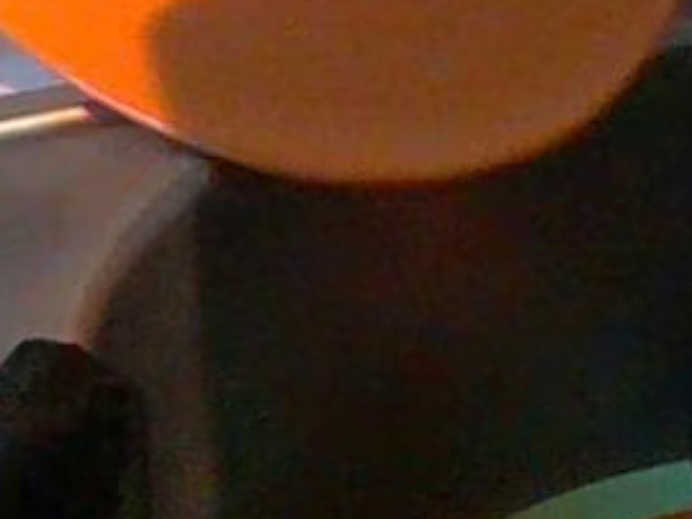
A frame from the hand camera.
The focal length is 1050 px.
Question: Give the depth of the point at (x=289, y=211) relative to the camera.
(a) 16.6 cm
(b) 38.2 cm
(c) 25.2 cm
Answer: c

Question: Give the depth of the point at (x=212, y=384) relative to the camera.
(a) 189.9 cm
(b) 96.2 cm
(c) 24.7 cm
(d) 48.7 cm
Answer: c

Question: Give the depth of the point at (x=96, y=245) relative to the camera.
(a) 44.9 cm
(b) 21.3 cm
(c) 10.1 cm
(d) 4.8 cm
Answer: b

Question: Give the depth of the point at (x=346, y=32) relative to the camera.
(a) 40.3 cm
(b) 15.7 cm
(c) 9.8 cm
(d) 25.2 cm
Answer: d

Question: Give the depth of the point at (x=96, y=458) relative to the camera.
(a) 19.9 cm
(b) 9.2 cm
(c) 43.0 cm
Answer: b

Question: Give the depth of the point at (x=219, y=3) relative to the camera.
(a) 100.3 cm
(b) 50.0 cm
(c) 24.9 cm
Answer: c

